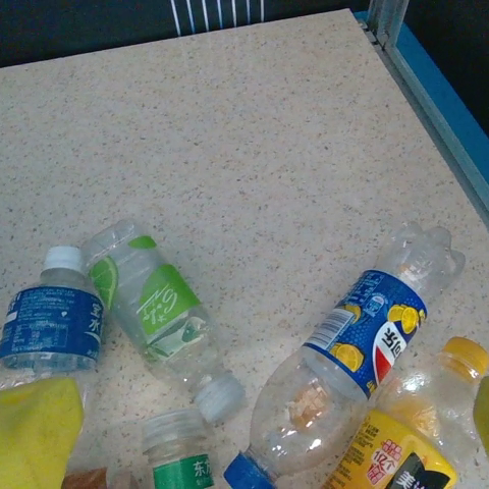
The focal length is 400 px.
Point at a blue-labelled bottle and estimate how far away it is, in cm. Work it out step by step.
Location: (313, 402)
Opposite edges: (313, 335), (375, 390)
Size in the image = √((375 − 313)² + (390 − 335)²) = 83 px
Physical size ≈ 5.3 cm
Distance = focal length × physical size / size in the image = 400 × 5.3 / 83 = 25.5 cm
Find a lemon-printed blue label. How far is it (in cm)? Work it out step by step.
Location: (372, 325)
Opposite edges: (340, 301), (401, 352)
Size in the image = √((401 − 340)² + (352 − 301)²) = 80 px
Physical size ≈ 5.3 cm
Distance = focal length × physical size / size in the image = 400 × 5.3 / 80 = 26.5 cm
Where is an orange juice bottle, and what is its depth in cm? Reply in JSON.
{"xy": [413, 443], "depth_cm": 23.0}
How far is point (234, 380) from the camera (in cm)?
27.0
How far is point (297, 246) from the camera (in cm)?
36.0
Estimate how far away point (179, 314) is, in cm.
27.0
